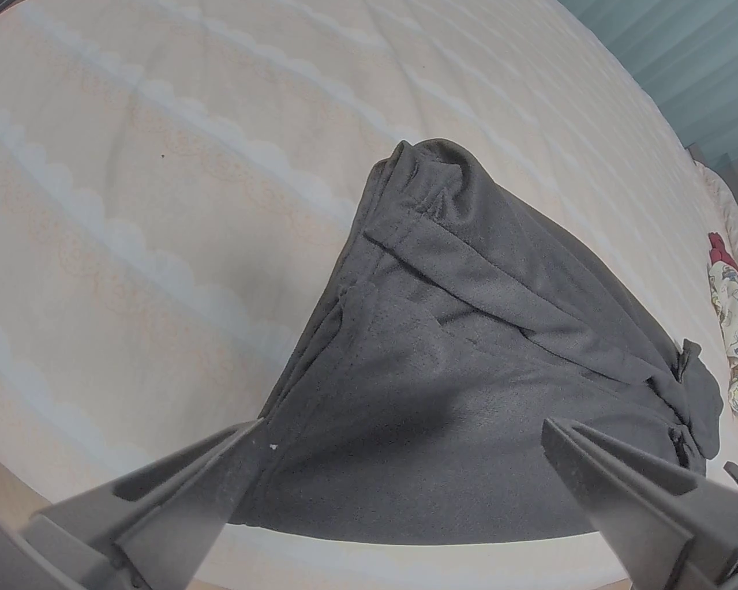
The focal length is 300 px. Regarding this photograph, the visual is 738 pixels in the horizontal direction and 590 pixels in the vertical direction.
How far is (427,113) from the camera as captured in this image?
0.661ft

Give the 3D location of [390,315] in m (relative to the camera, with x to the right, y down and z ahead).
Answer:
(0.010, 0.010, 0.142)

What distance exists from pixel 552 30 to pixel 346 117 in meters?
0.650

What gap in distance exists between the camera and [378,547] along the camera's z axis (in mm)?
122

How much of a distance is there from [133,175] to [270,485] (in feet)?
0.513

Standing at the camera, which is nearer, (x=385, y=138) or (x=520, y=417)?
(x=520, y=417)

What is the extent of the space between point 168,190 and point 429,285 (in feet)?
0.462

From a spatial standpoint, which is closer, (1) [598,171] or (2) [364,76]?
(2) [364,76]

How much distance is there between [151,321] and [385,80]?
0.218 meters

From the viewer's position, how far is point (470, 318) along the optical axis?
16.1 centimetres

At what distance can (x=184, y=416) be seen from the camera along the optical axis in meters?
0.111

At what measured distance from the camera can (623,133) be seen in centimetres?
39.2

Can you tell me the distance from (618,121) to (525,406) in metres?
0.609

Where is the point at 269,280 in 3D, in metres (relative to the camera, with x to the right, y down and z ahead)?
(-0.046, -0.007, 0.137)

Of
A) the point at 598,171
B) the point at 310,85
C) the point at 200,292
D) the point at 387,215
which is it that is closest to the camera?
the point at 200,292

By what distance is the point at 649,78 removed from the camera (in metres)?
0.822

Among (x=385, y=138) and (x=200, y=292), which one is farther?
(x=385, y=138)

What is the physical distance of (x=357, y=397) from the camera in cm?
13.0

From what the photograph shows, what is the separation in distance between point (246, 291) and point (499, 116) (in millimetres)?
264

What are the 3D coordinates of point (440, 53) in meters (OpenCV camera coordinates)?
(0.064, -0.233, 0.232)

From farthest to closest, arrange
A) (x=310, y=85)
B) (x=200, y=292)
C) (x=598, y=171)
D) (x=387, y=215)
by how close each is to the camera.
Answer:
(x=598, y=171) → (x=310, y=85) → (x=387, y=215) → (x=200, y=292)

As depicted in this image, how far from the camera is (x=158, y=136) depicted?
0.131 meters

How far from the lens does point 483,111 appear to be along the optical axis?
9.02 inches
